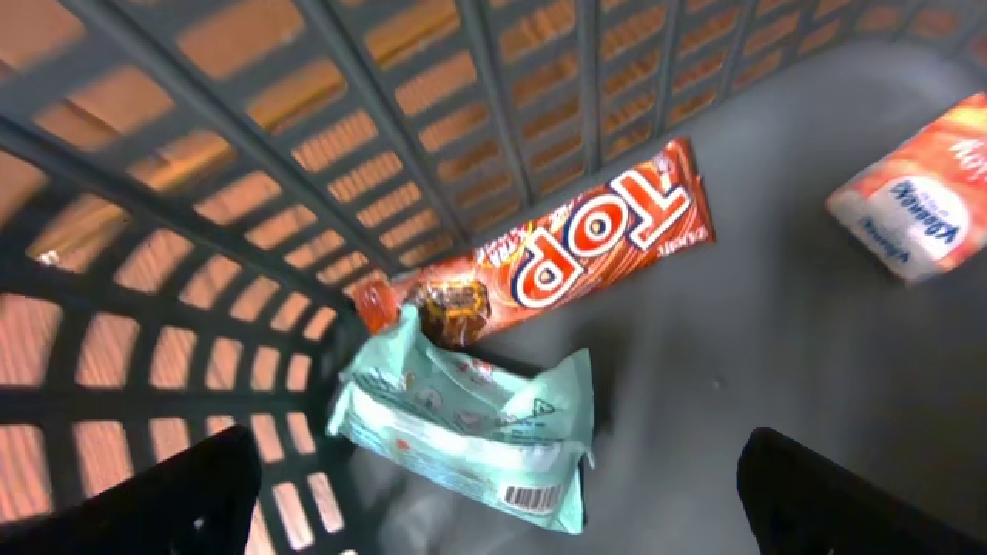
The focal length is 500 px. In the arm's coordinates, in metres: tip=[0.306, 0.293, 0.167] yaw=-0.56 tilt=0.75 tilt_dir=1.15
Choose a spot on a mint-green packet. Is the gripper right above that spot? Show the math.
Mint-green packet: pixel (461, 424)
Where the gripper would land: (528, 439)
Error right in the image ~ -0.027 m
Error up in the image ~ 0.005 m
Image right, in the arm's axes = (cos(yaw), sin(yaw)) = (cos(-0.56), sin(-0.56)) = (0.847, -0.531)
Image up, in the arm's axes = (-sin(yaw), cos(yaw)) = (0.531, 0.847)
Move = error right * image right + error up * image up = -0.027 * (0.847, -0.531) + 0.005 * (0.531, 0.847) = (-0.020, 0.019) m
Target = tip + move = (0.306, 0.293) + (-0.020, 0.019) = (0.286, 0.312) m
Distance to move = sqrt((-0.020)**2 + 0.019**2) = 0.028 m
Lined up (within 0.02 m)? 0.028 >= 0.02, so no
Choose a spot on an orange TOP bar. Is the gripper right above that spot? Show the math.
Orange TOP bar: pixel (586, 245)
Where the gripper would land: (528, 439)
Error right in the image ~ 0.026 m
Error up in the image ~ 0.085 m
Image right, in the arm's axes = (cos(yaw), sin(yaw)) = (cos(-0.56), sin(-0.56)) = (0.847, -0.531)
Image up, in the arm's axes = (-sin(yaw), cos(yaw)) = (0.531, 0.847)
Move = error right * image right + error up * image up = 0.026 * (0.847, -0.531) + 0.085 * (0.531, 0.847) = (0.067, 0.058) m
Target = tip + move = (0.306, 0.293) + (0.067, 0.058) = (0.373, 0.351) m
Distance to move = sqrt(0.067**2 + 0.058**2) = 0.089 m
Lined up (within 0.02 m)? 0.089 >= 0.02, so no
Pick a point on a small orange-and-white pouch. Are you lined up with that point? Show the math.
Small orange-and-white pouch: pixel (918, 208)
Where the gripper would land: (528, 439)
Error right in the image ~ 0.170 m
Error up in the image ~ 0.097 m
Image right, in the arm's axes = (cos(yaw), sin(yaw)) = (cos(-0.56), sin(-0.56)) = (0.847, -0.531)
Image up, in the arm's axes = (-sin(yaw), cos(yaw)) = (0.531, 0.847)
Move = error right * image right + error up * image up = 0.170 * (0.847, -0.531) + 0.097 * (0.531, 0.847) = (0.195, -0.008) m
Target = tip + move = (0.306, 0.293) + (0.195, -0.008) = (0.501, 0.285) m
Distance to move = sqrt(0.195**2 + (-0.008)**2) = 0.195 m
Lined up (within 0.02 m)? 0.195 >= 0.02, so no
